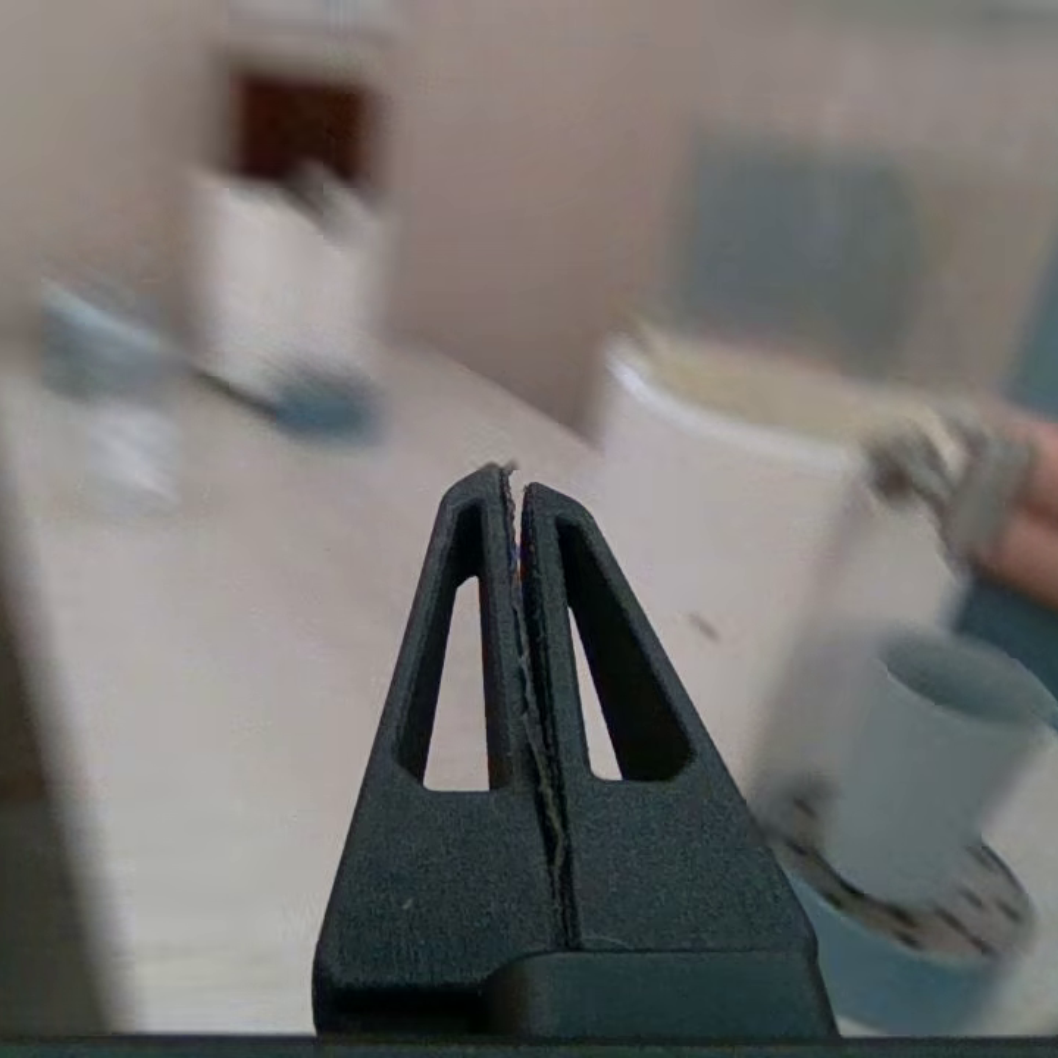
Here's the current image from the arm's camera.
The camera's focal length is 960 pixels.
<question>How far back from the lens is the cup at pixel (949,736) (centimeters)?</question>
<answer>About 39.2 cm</answer>
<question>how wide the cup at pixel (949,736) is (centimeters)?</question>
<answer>About 6.4 cm</answer>
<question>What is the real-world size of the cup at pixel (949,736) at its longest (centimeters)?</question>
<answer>About 12.5 cm</answer>
